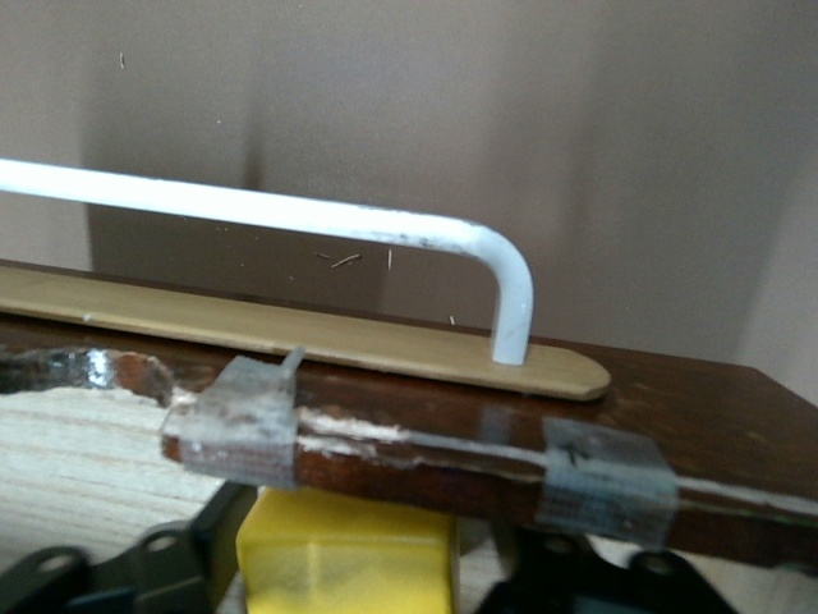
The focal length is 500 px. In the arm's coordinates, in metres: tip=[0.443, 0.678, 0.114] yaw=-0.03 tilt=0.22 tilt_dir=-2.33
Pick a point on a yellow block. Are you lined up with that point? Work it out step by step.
Yellow block: pixel (352, 563)
Spot straight below the gripper: (422, 356)
Error right in the picture: about 0.005 m (measured in the arm's xy plane; from this camera angle, the point appears left of the landing spot)
Error up in the picture: about 0.016 m (measured in the arm's xy plane; from this camera angle, the point appears below the landing spot)
Picture right, in the arm's axes = (cos(yaw), sin(yaw)) = (cos(-0.03), sin(-0.03)) = (1.000, -0.030)
Picture up, in the arm's axes = (-sin(yaw), cos(yaw)) = (0.030, 1.000)
Move = error right * picture right + error up * picture up = 0.005 * (1.000, -0.030) + 0.016 * (0.030, 1.000) = (0.005, 0.016) m
Target = tip + move = (0.443, 0.678) + (0.005, 0.016) = (0.448, 0.694) m
Length of the move = sqrt(0.005^2 + 0.016^2) = 0.017 m
Lined up (within 0.02 m)? 0.017 < 0.02, so yes
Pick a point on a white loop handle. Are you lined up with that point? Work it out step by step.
White loop handle: pixel (321, 225)
Spot straight below the gripper: (422, 356)
Error right in the picture: about -0.004 m
Error up in the picture: about 0.091 m
Picture right, in the arm's axes = (cos(yaw), sin(yaw)) = (cos(-0.03), sin(-0.03)) = (1.000, -0.030)
Picture up, in the arm's axes = (-sin(yaw), cos(yaw)) = (0.030, 1.000)
Move = error right * picture right + error up * picture up = -0.004 * (1.000, -0.030) + 0.091 * (0.030, 1.000) = (-0.001, 0.091) m
Target = tip + move = (0.443, 0.678) + (-0.001, 0.091) = (0.442, 0.769) m
Length of the move = sqrt((-0.001)^2 + 0.091^2) = 0.091 m
Lined up (within 0.02 m)? 0.091 >= 0.02, so no
